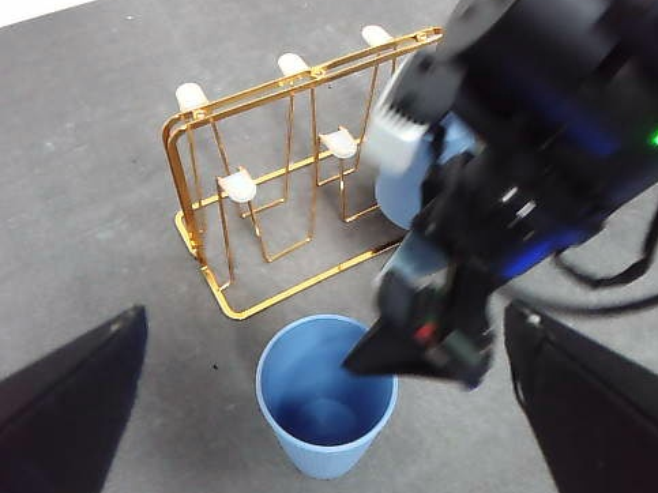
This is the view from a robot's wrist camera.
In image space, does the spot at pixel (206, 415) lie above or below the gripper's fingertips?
below
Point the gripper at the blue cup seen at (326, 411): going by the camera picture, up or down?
down
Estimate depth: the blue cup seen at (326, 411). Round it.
45 centimetres
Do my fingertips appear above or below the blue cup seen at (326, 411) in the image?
above
